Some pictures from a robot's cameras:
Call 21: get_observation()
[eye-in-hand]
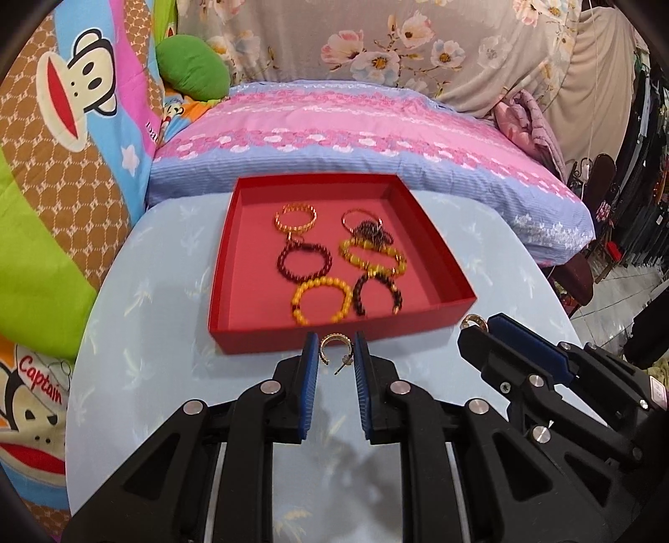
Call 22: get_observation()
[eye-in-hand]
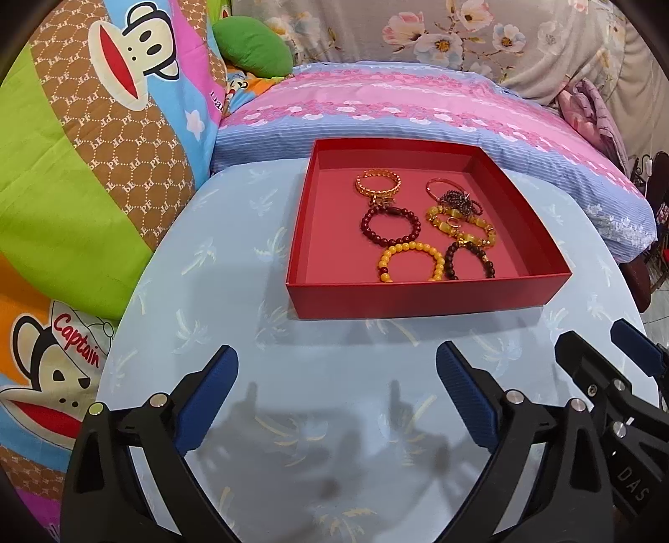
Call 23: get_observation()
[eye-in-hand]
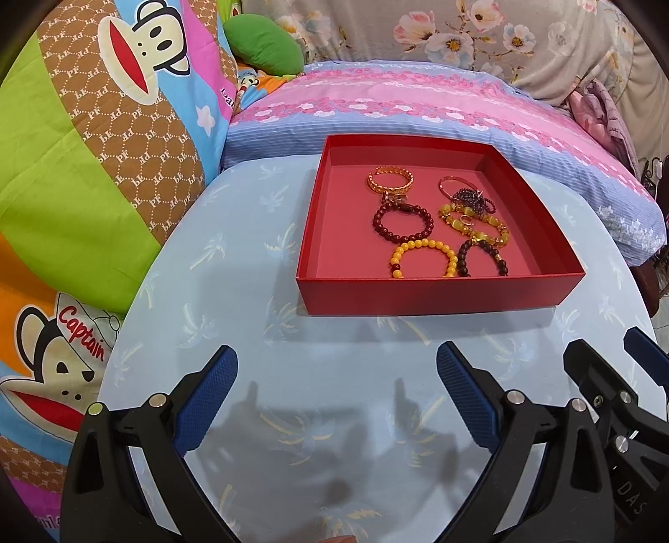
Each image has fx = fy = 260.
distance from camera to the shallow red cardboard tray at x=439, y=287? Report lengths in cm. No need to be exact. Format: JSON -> {"estimate_cm": 16}
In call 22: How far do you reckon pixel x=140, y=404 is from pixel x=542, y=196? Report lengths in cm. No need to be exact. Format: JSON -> {"estimate_cm": 58}
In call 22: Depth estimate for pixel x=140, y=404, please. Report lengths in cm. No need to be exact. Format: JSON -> {"estimate_cm": 15}
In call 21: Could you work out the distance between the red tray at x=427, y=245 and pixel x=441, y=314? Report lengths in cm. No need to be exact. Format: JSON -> {"estimate_cm": 11}
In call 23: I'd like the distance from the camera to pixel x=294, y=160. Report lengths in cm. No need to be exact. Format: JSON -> {"estimate_cm": 37}
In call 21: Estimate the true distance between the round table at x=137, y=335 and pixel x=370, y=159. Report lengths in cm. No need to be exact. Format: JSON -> {"estimate_cm": 45}
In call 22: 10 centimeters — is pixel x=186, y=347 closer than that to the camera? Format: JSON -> {"estimate": false}
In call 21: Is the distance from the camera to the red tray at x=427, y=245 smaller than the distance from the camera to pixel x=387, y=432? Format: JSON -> {"estimate": false}
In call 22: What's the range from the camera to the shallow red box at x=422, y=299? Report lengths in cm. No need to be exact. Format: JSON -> {"estimate_cm": 18}
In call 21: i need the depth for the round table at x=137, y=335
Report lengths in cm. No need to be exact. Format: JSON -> {"estimate_cm": 21}
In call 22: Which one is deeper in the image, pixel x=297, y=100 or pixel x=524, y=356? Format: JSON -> {"estimate": "pixel x=297, y=100"}
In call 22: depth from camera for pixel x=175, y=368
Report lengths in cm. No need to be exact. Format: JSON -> {"estimate_cm": 18}
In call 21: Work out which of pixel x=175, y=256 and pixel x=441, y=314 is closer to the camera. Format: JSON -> {"estimate": "pixel x=441, y=314"}
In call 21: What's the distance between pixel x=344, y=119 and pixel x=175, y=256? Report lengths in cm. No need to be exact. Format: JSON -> {"estimate_cm": 54}
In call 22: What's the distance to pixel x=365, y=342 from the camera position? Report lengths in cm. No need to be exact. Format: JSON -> {"estimate_cm": 19}
